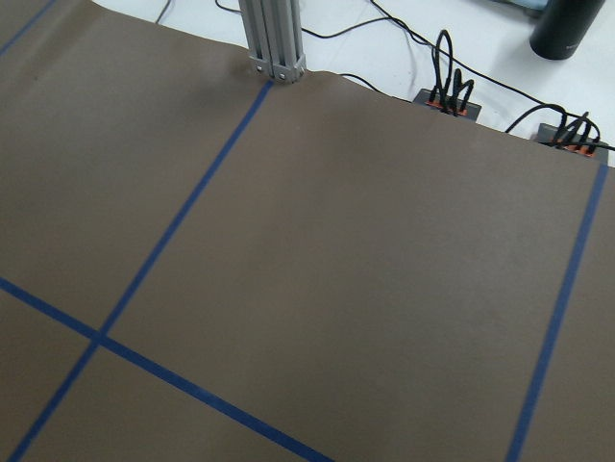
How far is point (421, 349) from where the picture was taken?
41.7 cm from the camera.
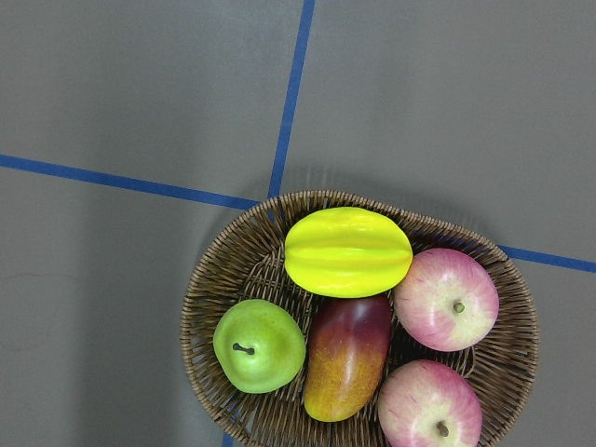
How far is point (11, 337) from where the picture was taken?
37.5 cm from the camera.
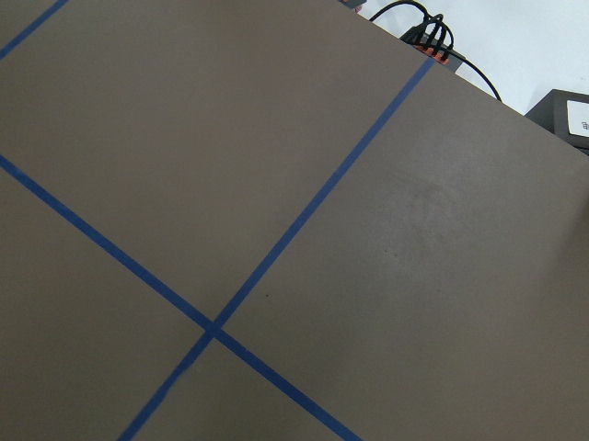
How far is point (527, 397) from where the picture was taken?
40.2 cm from the camera.
